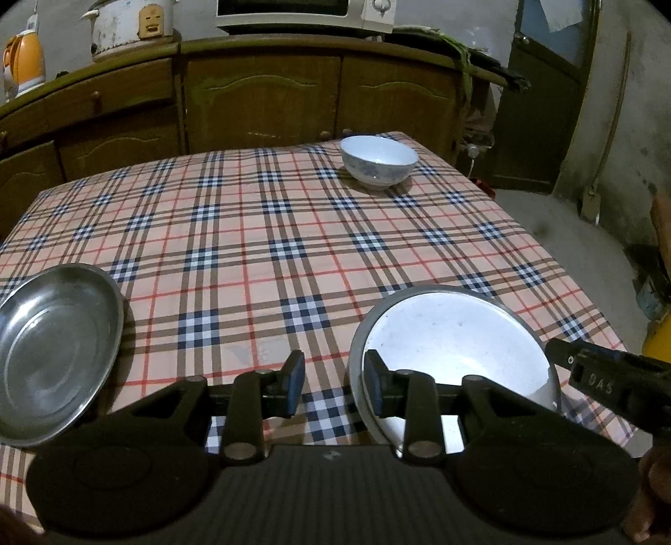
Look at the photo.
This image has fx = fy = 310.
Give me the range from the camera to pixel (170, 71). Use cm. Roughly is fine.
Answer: 52 centimeters
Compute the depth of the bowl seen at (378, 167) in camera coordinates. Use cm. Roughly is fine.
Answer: 44 centimeters
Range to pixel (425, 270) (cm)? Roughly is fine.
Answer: 35 centimeters
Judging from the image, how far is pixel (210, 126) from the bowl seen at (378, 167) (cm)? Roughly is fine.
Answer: 48 centimeters
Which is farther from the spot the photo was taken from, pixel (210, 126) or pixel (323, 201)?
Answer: pixel (210, 126)
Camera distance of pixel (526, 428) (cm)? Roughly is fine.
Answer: 6 centimeters
